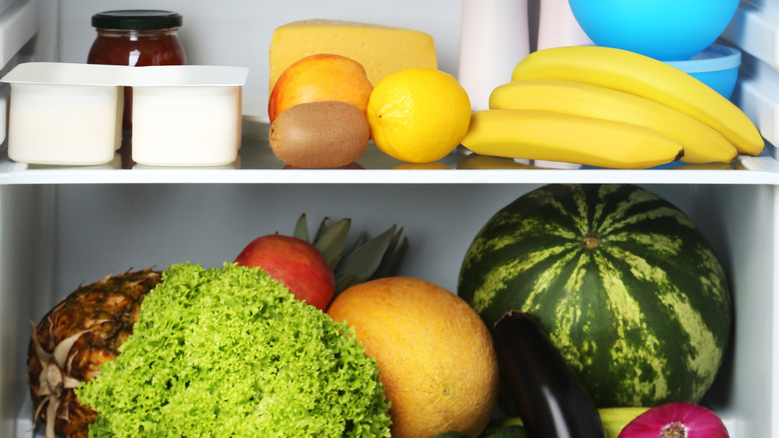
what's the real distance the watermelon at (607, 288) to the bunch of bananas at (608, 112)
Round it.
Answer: 14 cm
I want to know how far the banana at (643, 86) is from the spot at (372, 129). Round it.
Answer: 19 cm
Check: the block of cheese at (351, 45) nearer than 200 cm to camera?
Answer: Yes
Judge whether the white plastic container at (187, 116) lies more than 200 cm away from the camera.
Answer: No
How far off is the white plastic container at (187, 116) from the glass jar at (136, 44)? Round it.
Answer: 15 cm
